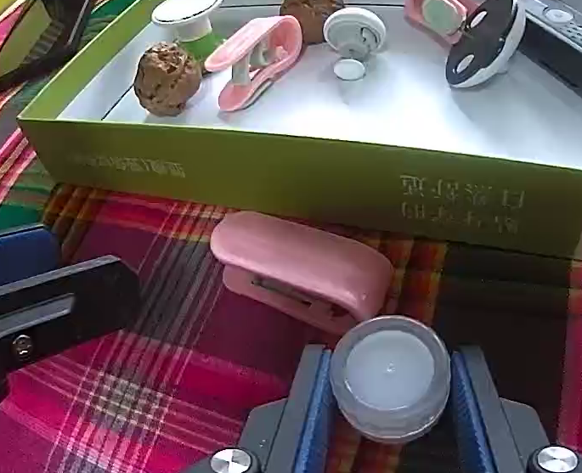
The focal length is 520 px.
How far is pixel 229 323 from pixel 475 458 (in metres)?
0.085

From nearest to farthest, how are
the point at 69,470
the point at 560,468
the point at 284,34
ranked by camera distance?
the point at 560,468 → the point at 69,470 → the point at 284,34

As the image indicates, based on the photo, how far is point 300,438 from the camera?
0.086 m

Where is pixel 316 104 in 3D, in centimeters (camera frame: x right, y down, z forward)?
(0.9, -5.2, 20.2)

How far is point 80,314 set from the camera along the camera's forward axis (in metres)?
0.118

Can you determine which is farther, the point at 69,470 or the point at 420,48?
the point at 420,48

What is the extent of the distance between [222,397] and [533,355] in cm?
8.2

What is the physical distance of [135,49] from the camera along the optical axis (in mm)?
240

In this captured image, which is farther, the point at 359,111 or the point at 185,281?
the point at 359,111

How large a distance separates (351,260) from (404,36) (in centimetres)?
14.0

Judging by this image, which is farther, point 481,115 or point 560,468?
point 481,115

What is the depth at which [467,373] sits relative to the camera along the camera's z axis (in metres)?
0.102

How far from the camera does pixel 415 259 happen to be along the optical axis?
0.147m

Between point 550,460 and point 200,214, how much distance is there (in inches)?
5.38

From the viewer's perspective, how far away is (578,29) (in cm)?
16.6

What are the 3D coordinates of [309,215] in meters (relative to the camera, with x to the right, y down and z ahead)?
(0.006, -0.007, 0.162)

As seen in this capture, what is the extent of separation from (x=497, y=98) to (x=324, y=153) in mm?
88

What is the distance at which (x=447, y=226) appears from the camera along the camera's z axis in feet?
0.465

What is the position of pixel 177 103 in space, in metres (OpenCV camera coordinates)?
(-0.048, -0.054, 0.209)

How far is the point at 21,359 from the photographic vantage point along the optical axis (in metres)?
0.100

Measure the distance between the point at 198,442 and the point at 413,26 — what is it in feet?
0.647

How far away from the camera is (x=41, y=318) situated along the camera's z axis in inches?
4.16

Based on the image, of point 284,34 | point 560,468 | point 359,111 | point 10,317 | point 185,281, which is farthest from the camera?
point 284,34
